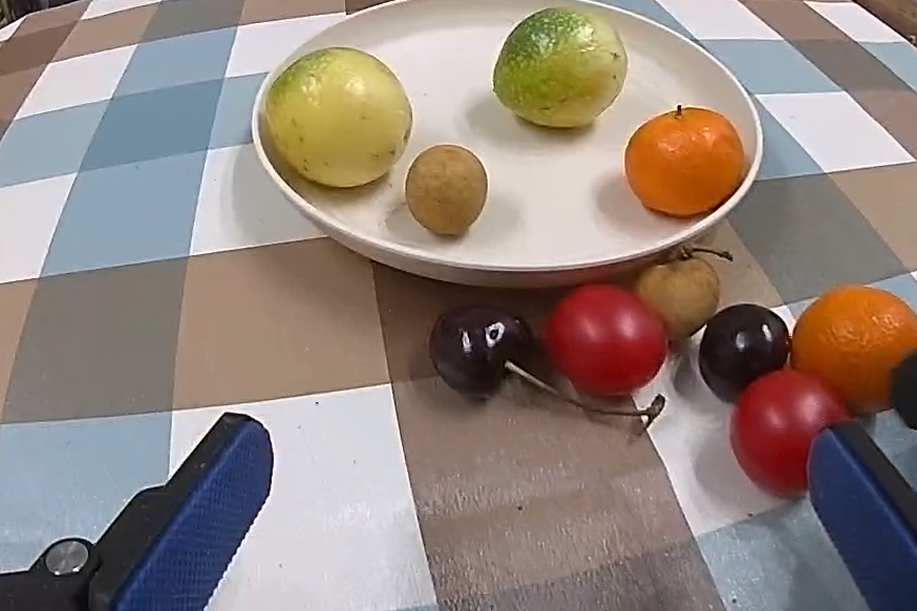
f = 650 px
**Question:** Which is smaller in the real world: the mandarin or the brown longan? Answer in JSON.
**Answer:** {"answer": "brown longan"}

**Question:** camera-relative depth of the orange located at (856, 342) versus the cream plate located at (694, 59): closer or farther? Answer in JSON.
**Answer:** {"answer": "closer"}

**Question:** hey, quick one: which side does the checked cloth located at (136, 227) need to scoot toward to be centred horizontally in the picture? Answer in JSON.
**Answer:** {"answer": "right"}

**Question:** In this wrist-camera shot, is the mandarin to the right or the left of the orange located at (856, 342)? Answer in JSON.
**Answer:** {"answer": "left"}

